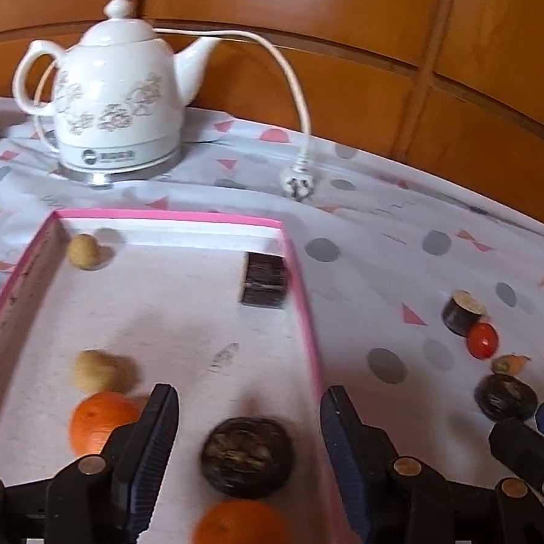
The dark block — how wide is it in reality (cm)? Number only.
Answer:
2.9
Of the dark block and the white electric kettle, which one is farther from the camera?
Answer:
white electric kettle
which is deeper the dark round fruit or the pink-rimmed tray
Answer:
pink-rimmed tray
